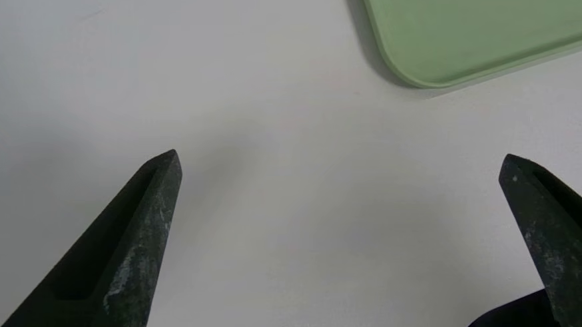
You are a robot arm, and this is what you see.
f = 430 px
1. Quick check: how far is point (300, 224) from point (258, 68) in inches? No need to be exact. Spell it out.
Four inches.
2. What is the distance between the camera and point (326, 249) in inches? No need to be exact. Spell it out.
Ten inches.
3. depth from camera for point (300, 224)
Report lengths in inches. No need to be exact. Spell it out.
Ten inches.
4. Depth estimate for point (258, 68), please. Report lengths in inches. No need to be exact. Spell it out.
Ten inches.
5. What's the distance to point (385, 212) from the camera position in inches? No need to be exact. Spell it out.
Ten inches.
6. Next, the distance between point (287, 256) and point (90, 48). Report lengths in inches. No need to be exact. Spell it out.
Six inches.
